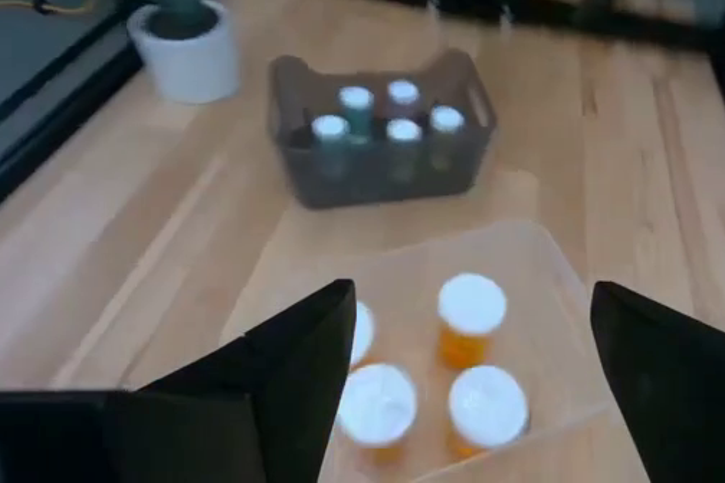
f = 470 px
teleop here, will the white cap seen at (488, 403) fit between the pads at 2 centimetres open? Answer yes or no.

no

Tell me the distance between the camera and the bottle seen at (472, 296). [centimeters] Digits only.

31.2

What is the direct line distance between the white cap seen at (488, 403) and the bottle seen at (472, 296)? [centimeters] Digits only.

6.8

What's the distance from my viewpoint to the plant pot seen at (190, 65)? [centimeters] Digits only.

49.0

